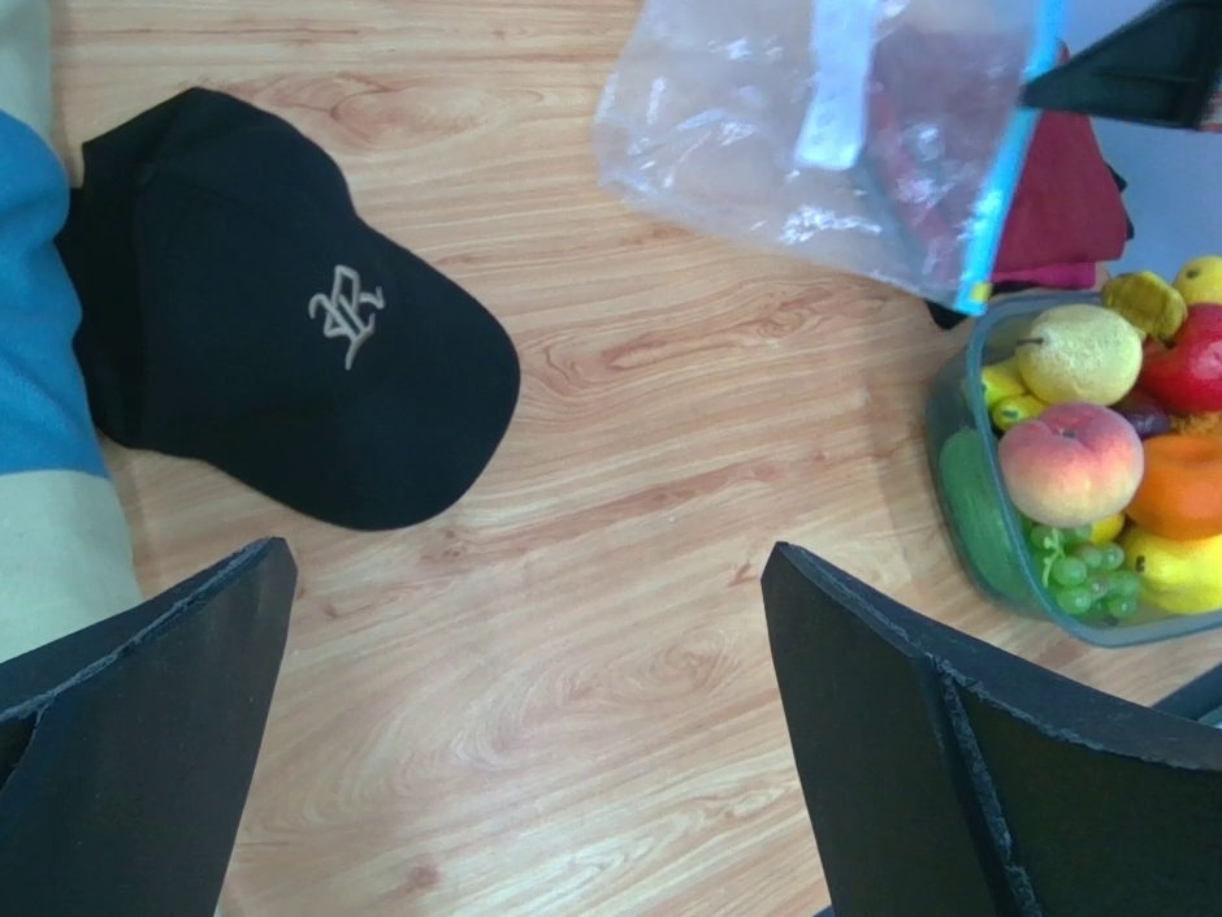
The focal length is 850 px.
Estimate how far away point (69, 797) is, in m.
0.078
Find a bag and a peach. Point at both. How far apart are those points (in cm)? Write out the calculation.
Bag: at (724, 115), depth ≈ 62.2 cm
Peach: at (1071, 453), depth ≈ 51.5 cm
Gap in the image plane ≈ 31.4 cm
Depth gap = 62.2 − 51.5 = 10.7 cm
Distance = √(gap in the image plane² + depth gap²) = √(31.4² + 10.7²) = 33.2 cm
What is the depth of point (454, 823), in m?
0.439
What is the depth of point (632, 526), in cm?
52.4
